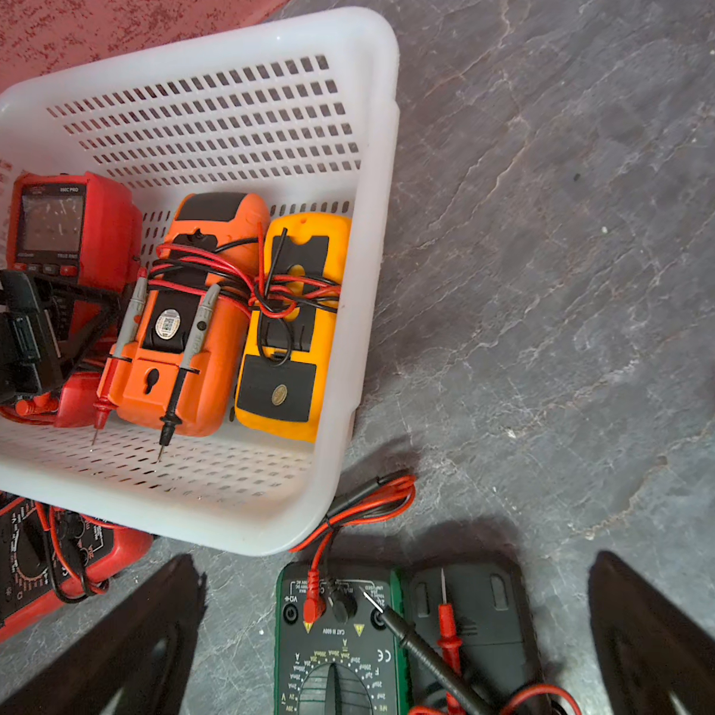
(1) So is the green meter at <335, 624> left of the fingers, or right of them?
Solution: left
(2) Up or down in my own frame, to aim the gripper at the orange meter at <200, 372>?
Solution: down
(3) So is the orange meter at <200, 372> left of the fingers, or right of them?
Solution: left
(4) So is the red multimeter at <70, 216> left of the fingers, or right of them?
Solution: left
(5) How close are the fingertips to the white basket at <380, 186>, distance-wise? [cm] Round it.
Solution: 15 centimetres
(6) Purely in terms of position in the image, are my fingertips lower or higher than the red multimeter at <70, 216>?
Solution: lower
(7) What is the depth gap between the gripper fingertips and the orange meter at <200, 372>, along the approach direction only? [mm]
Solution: 159 millimetres
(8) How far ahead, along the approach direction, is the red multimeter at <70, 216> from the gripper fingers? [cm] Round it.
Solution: 23 centimetres
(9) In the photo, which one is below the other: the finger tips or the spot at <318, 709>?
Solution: the spot at <318, 709>
